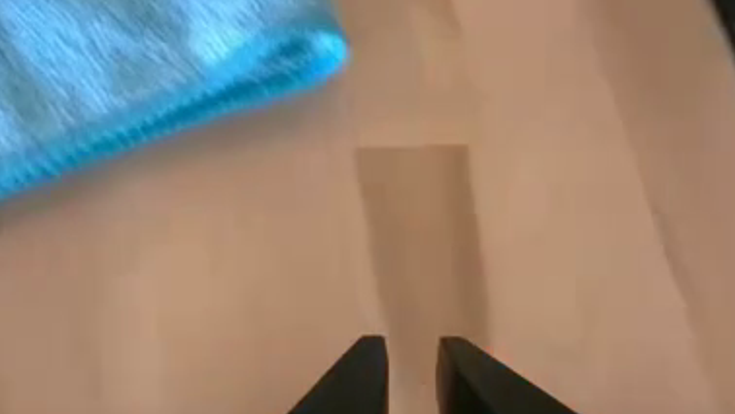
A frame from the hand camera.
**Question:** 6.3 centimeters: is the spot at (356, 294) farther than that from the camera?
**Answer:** Yep

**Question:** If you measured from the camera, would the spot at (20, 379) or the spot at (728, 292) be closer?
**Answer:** The spot at (20, 379) is in front.

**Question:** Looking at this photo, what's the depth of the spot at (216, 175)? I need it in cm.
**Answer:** Estimated at 15.0 centimeters.

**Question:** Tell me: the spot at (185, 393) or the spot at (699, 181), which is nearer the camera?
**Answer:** Should be the spot at (185, 393).

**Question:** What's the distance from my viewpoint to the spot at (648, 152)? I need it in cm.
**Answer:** 18.4 centimeters from the camera.

